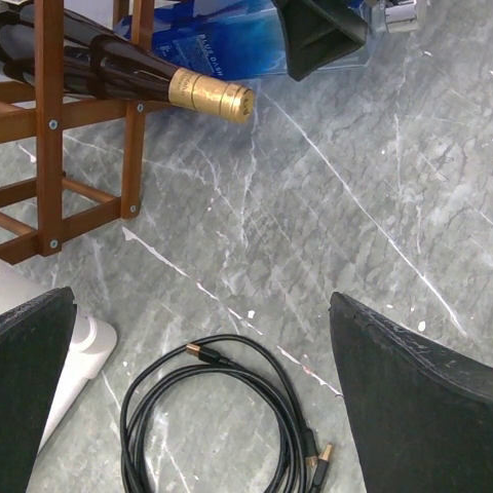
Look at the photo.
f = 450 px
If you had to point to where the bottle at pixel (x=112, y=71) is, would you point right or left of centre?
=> Left.
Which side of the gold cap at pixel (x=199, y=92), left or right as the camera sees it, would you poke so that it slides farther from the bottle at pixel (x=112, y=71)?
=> Left.
